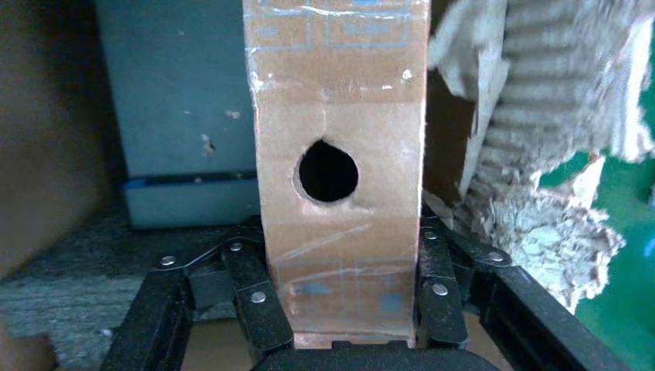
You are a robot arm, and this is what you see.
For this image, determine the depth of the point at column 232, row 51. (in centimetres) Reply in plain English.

Measured from the camera, the point at column 232, row 51 is 24.7 cm away.

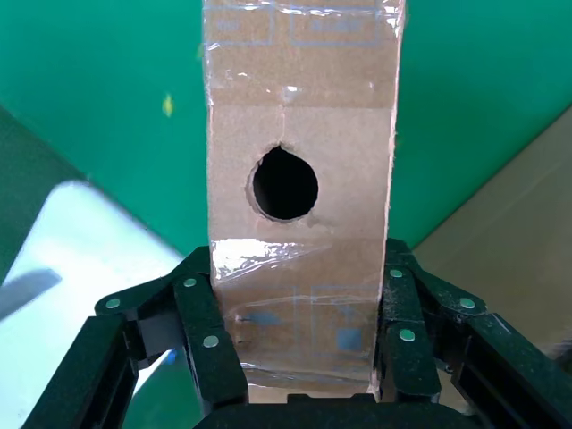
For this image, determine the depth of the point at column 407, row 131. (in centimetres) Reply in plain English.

Measured from the camera, the point at column 407, row 131 is 33.0 cm away.

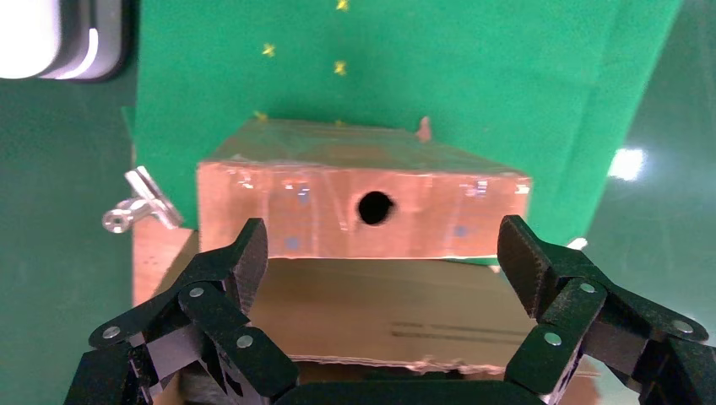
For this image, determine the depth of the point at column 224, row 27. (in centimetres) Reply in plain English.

Measured from the camera, the point at column 224, row 27 is 35.9 cm away.

